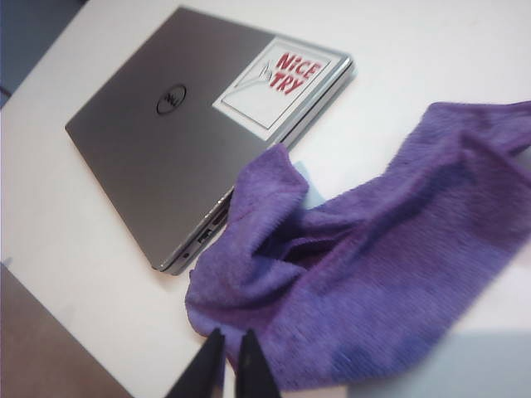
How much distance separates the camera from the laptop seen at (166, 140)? 366 millimetres from the camera.
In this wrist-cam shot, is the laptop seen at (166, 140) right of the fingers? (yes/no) No.
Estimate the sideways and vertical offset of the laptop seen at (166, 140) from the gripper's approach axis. It's 98 millimetres to the left and 62 millimetres down in the gripper's frame.
